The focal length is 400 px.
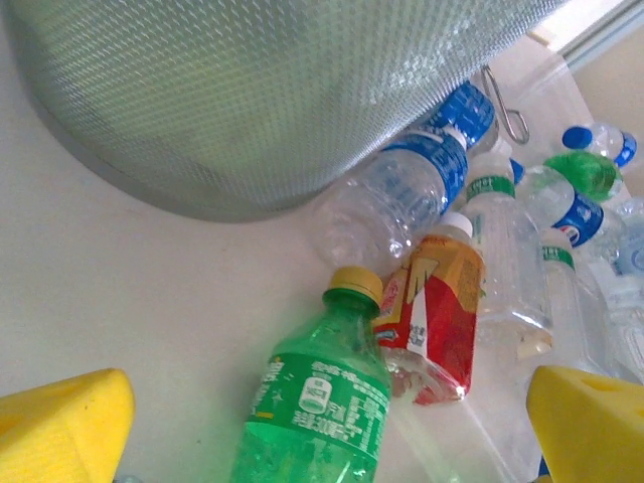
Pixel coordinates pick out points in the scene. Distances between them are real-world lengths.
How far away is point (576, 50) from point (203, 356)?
893mm

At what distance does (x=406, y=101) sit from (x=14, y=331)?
0.597 ft

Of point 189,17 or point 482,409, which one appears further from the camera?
point 482,409

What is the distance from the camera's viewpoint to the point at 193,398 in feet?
0.606

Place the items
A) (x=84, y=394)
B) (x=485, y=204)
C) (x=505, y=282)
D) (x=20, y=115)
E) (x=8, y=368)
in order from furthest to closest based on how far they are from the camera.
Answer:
(x=485, y=204)
(x=505, y=282)
(x=20, y=115)
(x=8, y=368)
(x=84, y=394)

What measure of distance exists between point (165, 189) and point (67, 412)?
136 millimetres

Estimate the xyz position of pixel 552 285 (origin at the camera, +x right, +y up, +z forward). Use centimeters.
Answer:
(19.0, -3.7, 32.4)

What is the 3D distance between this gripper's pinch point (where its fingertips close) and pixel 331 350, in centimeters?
8.1

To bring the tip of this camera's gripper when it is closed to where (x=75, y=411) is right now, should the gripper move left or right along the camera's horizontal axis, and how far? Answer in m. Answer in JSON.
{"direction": "left", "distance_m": 0.049}

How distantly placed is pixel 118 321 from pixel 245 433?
7.7 cm

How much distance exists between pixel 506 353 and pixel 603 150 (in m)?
0.383

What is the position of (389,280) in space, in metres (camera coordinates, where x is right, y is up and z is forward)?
(0.039, -0.023, 0.230)

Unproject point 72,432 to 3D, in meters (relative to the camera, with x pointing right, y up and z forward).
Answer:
(-0.047, -0.036, 0.074)

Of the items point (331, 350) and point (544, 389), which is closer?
point (544, 389)

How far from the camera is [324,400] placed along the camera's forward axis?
159 millimetres

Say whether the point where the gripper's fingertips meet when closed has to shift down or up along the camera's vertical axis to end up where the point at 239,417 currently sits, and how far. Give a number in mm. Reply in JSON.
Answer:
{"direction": "down", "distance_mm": 51}

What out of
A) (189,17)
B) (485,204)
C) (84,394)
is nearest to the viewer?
(84,394)

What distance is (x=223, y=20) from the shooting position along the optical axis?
11.3cm

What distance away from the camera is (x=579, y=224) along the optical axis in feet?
1.239

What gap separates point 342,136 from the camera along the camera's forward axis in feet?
0.538

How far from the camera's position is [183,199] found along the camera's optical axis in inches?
7.88

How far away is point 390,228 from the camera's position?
218 millimetres

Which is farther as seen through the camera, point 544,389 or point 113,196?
point 113,196

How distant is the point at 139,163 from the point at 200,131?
4.5cm

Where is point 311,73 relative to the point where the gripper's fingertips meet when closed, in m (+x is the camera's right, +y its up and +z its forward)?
(-0.005, 0.088, 0.033)

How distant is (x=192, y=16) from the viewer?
0.375 ft

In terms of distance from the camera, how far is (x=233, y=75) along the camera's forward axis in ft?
0.424
